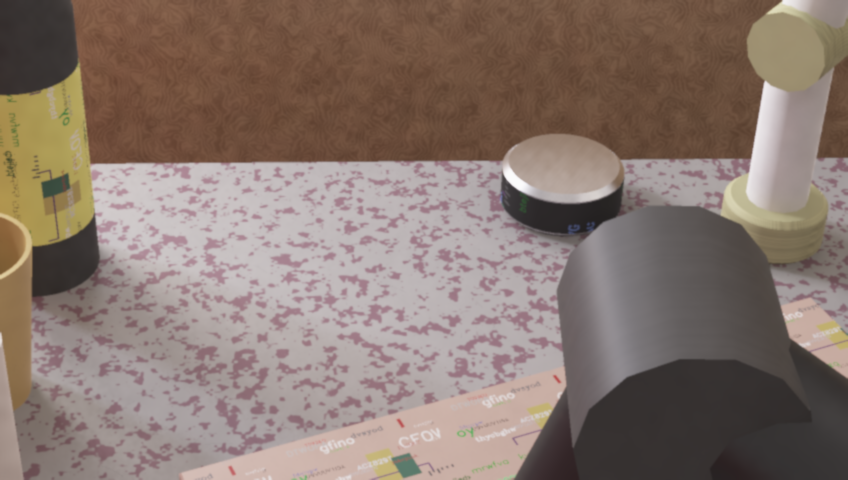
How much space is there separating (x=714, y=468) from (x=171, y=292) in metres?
0.717

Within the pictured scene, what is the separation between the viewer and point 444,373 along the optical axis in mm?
1013

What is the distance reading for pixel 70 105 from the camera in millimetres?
1007

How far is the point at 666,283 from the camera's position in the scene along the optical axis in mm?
398

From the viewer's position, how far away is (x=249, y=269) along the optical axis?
109.5 centimetres

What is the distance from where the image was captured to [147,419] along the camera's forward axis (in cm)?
97.2

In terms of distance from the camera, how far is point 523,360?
1026 mm

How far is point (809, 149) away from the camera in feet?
3.538

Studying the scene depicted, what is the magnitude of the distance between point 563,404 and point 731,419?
5.3cm

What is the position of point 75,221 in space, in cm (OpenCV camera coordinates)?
(-22.1, -1.2, 104.9)

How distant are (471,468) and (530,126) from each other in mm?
739

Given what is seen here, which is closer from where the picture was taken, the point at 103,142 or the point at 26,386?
the point at 26,386

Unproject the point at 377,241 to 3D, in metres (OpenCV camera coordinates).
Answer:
(-0.032, 0.001, 1.125)

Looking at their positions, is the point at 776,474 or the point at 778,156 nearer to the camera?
the point at 776,474

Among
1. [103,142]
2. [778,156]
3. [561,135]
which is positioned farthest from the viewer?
[103,142]

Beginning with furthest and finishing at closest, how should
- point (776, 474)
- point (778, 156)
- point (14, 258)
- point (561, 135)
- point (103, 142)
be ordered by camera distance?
point (103, 142), point (561, 135), point (778, 156), point (14, 258), point (776, 474)

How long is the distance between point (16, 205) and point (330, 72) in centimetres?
39.0

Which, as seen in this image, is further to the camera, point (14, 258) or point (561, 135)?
point (561, 135)

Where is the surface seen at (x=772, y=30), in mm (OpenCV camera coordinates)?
(217, -130, 1028)

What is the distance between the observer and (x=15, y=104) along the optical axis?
0.982 meters

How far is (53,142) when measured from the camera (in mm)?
1007

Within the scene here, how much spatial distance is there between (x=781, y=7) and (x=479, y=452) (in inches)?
17.98

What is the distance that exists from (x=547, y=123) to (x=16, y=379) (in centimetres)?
57.7
